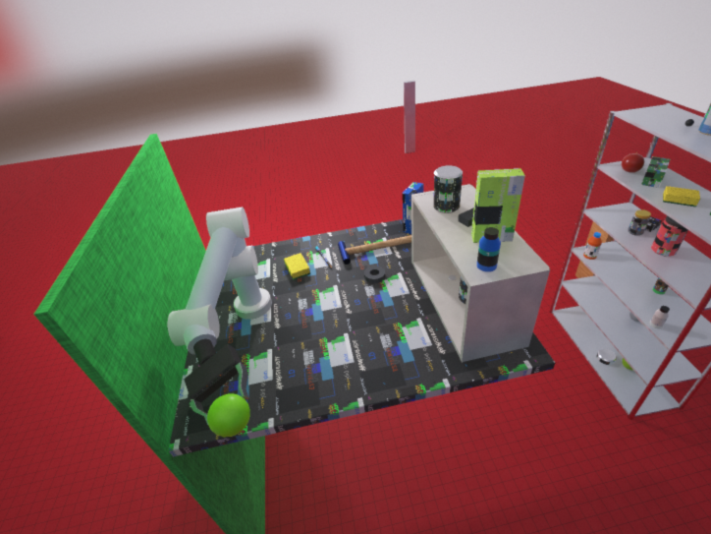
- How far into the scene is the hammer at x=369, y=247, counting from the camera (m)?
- The hammer at x=369, y=247 sits 1.41 metres from the camera.
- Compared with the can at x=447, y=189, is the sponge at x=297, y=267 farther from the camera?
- Yep.
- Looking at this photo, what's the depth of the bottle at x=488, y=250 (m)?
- Relative to the camera, the bottle at x=488, y=250 sits at a depth of 0.85 metres.
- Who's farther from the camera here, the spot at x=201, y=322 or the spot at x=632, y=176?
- Between the spot at x=201, y=322 and the spot at x=632, y=176, the one lying at greater depth is the spot at x=632, y=176.
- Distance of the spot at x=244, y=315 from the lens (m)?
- In this image, the depth of the spot at x=244, y=315 is roughly 1.20 metres.
